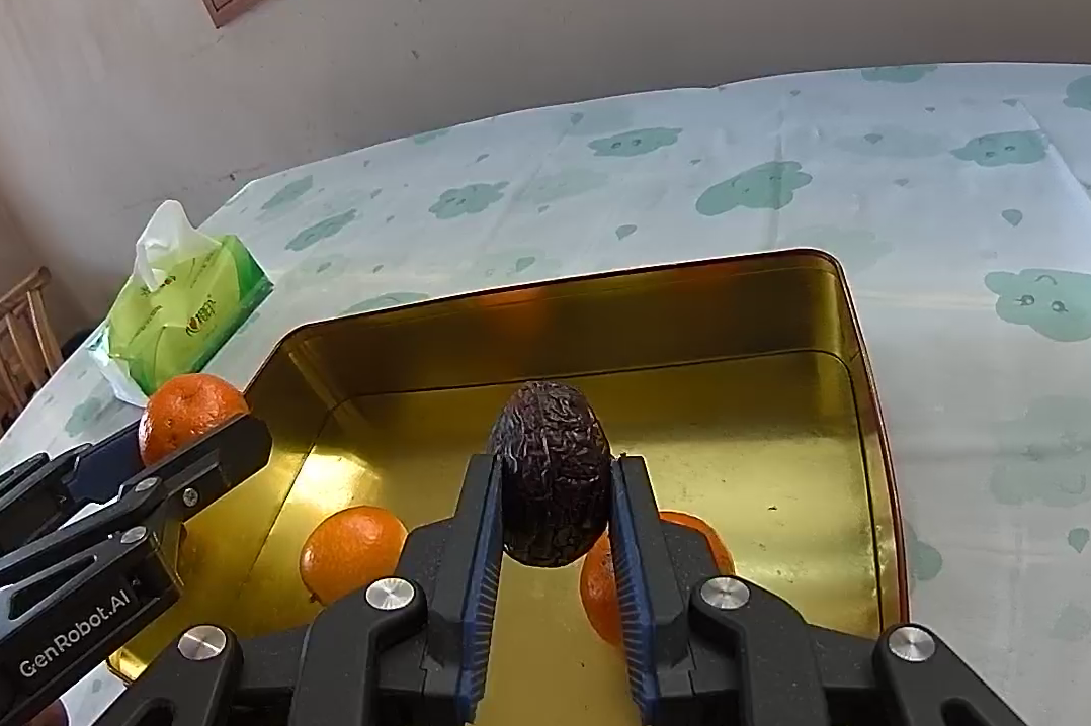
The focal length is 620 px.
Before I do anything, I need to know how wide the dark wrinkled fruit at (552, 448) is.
2.0 centimeters.
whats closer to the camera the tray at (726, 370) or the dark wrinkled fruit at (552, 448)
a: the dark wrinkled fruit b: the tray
a
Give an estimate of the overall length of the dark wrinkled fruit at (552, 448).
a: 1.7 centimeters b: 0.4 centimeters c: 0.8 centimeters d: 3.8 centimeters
d
